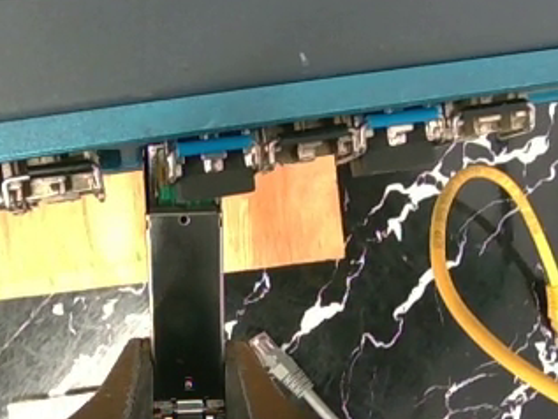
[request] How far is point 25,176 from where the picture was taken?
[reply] 9.4cm
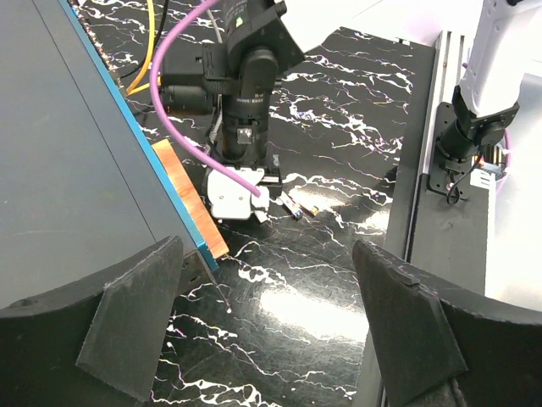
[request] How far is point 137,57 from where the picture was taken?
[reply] 64.0cm
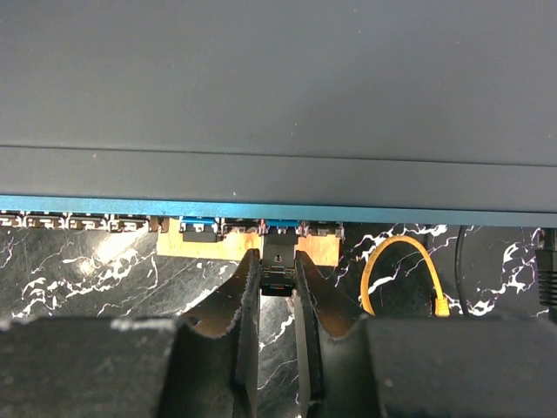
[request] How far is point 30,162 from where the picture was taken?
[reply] 10.8cm
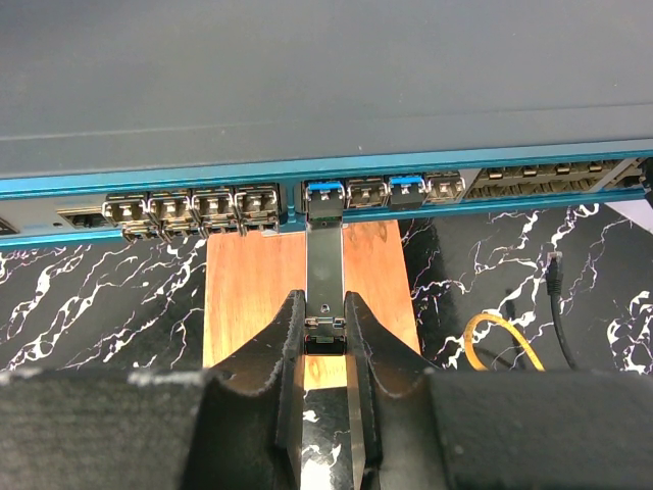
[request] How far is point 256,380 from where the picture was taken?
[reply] 7.2cm
